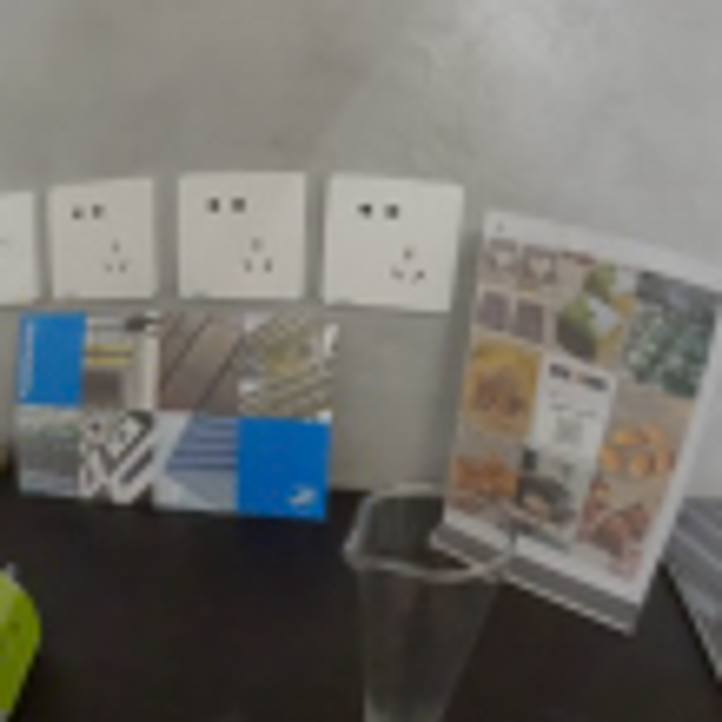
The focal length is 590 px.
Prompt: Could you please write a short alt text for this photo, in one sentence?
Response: A clear container stands on a dark table near a grey wall, with colourful printed displays behind it.

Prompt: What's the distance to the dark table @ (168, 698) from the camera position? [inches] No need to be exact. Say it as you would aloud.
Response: nine inches

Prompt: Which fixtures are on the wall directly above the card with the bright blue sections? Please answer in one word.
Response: Sockets

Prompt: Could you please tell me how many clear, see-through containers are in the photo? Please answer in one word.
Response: One

